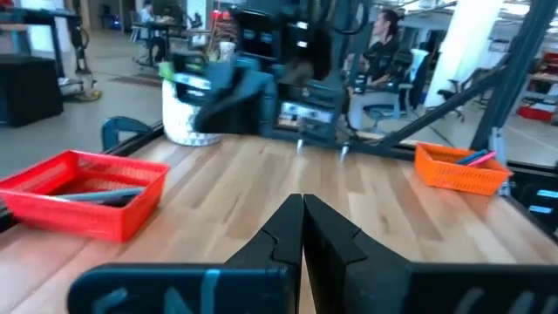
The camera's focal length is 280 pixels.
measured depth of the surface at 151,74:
194.8in
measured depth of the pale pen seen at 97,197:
14.2in
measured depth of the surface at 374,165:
24.8in
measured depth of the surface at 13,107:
97.6in
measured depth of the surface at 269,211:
16.5in
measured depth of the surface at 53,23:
134.0in
